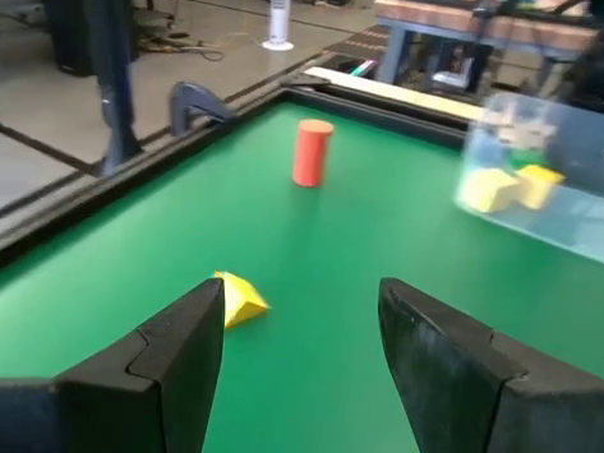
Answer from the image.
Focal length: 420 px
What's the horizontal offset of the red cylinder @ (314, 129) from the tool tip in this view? About 3.2 cm to the right.
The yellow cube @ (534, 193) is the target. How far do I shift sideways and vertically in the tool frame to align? You'd move 21.7 cm to the right and 3.8 cm down.
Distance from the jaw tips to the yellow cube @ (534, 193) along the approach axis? About 24.5 cm, forward only.
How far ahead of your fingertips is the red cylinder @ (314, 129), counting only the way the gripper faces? 30.2 cm ahead.
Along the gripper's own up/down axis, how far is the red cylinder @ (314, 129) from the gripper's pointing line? Should be 0.8 cm up.
